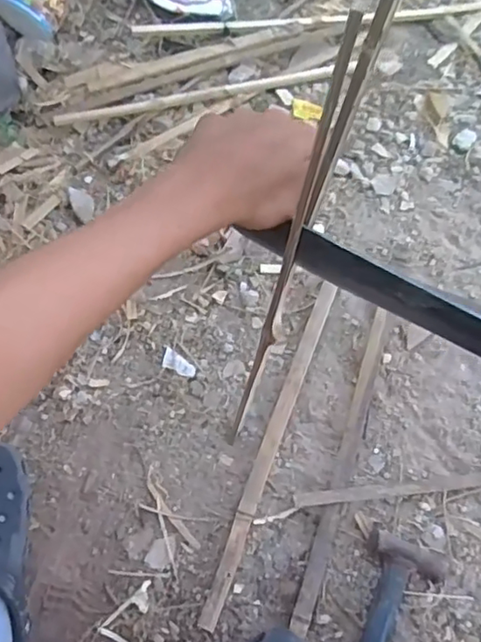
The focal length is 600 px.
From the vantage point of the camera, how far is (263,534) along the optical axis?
68.0cm

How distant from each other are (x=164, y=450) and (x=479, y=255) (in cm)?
51.3

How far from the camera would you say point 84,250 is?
329mm

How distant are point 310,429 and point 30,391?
1.523ft

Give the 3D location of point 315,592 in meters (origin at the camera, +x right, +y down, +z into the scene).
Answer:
(0.081, 0.295, 0.649)

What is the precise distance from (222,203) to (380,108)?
63.7 centimetres

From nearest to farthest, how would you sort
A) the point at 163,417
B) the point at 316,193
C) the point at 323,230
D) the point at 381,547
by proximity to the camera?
the point at 316,193 < the point at 381,547 < the point at 163,417 < the point at 323,230

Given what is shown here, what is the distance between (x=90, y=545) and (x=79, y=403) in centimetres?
16.3

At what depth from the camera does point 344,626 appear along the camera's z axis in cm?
65.5

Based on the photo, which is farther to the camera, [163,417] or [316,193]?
[163,417]

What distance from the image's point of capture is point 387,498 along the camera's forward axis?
2.318 ft

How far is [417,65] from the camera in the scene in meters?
0.968

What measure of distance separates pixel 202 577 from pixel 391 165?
627 mm

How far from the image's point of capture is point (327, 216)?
860mm

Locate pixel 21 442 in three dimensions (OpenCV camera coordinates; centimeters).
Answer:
(-25.3, 14.0, 68.0)

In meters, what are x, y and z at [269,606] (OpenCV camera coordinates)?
(0.032, 0.312, 0.650)

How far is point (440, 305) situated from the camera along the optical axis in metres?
0.395

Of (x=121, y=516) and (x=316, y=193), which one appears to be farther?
(x=121, y=516)

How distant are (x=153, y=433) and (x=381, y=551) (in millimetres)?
289

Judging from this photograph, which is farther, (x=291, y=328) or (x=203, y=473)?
(x=291, y=328)

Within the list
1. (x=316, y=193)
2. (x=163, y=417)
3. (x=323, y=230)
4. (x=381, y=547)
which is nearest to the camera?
(x=316, y=193)

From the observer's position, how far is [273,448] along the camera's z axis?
699mm

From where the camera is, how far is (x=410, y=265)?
0.853m
